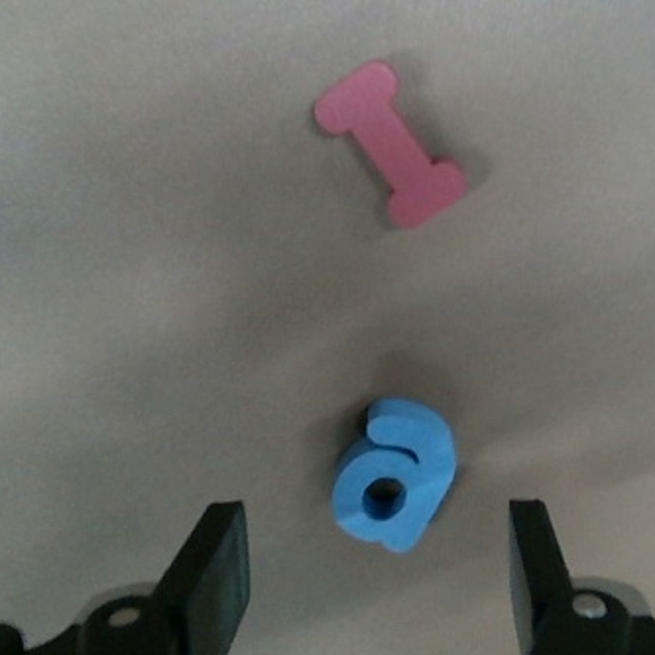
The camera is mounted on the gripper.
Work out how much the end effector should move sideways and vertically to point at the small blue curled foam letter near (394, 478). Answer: Right: 0.4 centimeters, then up: 0.9 centimeters.
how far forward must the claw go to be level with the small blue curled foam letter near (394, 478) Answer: 0.9 centimeters.
